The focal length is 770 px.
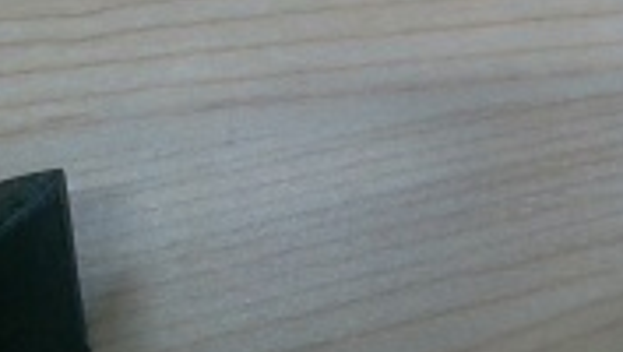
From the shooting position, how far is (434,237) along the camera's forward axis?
10.3cm

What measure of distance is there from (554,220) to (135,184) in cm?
5.8

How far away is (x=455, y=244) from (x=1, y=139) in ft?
0.220

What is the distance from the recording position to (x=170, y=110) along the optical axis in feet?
0.375

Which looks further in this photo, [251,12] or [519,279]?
[251,12]

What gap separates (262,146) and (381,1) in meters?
0.031

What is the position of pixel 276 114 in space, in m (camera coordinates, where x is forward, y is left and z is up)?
(0.113, 0.005, 0.009)

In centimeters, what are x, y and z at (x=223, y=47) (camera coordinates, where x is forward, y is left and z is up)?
(11.8, 1.3, 2.0)

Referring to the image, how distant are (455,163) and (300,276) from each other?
27 mm

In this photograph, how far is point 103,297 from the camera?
0.103m

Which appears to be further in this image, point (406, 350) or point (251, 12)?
point (251, 12)

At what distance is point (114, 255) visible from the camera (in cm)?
10.6

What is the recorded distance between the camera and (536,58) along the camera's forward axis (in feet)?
0.372

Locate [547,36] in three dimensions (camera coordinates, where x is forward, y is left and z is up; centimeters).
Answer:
(11.5, -3.6, 2.1)

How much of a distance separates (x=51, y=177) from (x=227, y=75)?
0.128ft

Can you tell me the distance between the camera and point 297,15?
12.0cm

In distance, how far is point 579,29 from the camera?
115 millimetres

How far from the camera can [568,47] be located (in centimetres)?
11.4

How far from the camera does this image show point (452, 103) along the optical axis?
111mm
